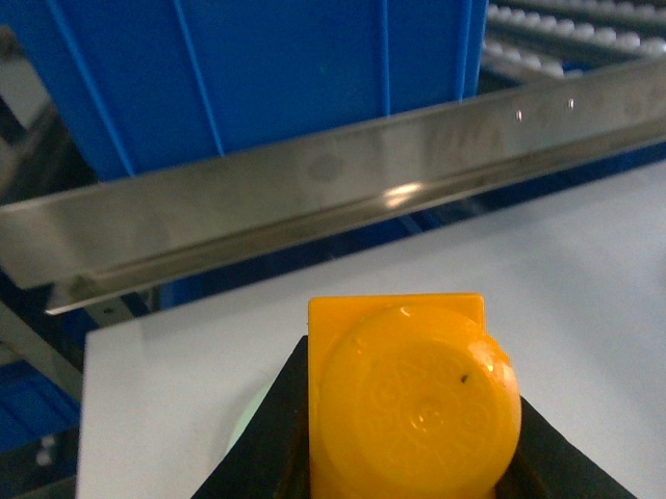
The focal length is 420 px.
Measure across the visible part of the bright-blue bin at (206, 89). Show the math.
Physical size ~ 31.3 cm
Edges: (48, 89), (475, 89)
Apparent size = 475 - 48 = 427 px
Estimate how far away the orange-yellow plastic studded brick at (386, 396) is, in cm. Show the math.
Physical size ~ 3.3 cm
Edges: (309, 396), (518, 396)
Apparent size = 518 - 309 = 209 px
Depth = focal length * physical size / apparent size = 420 * 3.3 / 209 = 6.6 cm
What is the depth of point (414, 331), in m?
0.066
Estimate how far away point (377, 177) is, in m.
0.364
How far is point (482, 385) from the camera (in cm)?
6.1
